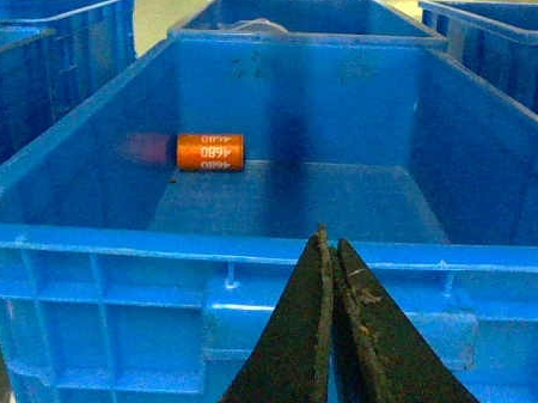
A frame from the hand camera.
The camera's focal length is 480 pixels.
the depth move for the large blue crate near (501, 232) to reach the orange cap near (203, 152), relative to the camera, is farther
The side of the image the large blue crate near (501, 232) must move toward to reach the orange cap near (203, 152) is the left.
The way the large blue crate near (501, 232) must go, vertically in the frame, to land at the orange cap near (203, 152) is up.
